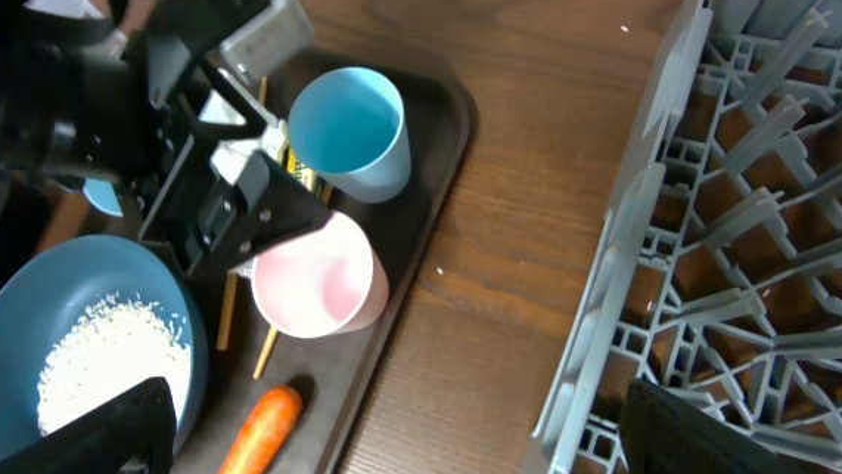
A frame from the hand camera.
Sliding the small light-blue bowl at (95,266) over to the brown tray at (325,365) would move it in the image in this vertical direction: down.
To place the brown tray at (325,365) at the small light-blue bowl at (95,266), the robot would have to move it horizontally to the left in the image.
